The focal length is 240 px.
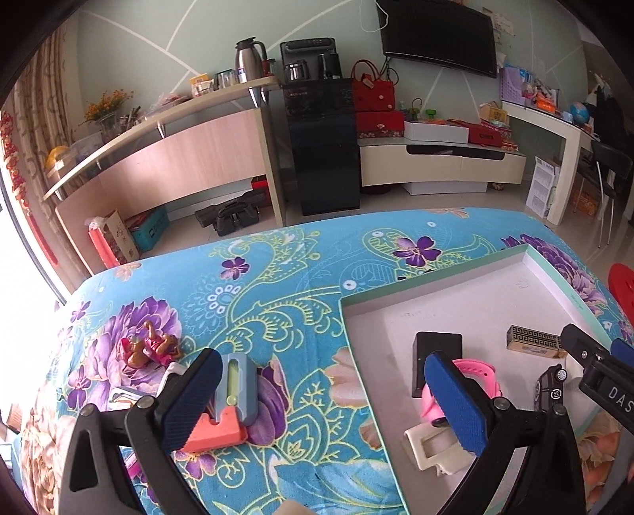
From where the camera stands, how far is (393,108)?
110.9 cm

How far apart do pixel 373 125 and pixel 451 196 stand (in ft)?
2.197

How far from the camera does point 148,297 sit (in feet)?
0.998

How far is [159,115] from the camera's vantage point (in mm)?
582

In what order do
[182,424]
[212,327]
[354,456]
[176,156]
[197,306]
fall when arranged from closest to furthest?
1. [182,424]
2. [354,456]
3. [212,327]
4. [197,306]
5. [176,156]

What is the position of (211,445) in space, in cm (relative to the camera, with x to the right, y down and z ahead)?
(-8.5, 12.8, 14.2)

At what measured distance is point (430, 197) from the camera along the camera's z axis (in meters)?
1.339

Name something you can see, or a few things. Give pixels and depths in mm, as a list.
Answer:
- cream-coloured clip [431,447]: 125 mm
- blue-grey cutter [237,386]: 187 mm
- shallow white tray [455,293]: 249 mm
- black block [438,344]: 178 mm
- flowered blue cloth [277,277]: 298 mm

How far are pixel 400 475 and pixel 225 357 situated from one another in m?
0.184

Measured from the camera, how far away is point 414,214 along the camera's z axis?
36.7 cm

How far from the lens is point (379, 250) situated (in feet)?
1.032

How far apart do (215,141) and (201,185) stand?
289mm

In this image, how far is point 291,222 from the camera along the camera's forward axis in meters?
1.243

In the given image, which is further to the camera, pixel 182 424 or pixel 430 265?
pixel 430 265

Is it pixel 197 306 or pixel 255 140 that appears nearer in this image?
pixel 197 306

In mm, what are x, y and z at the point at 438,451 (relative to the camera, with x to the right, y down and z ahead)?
(81, 118, 123)

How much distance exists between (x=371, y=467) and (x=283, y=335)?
153 millimetres

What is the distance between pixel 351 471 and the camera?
14.0cm
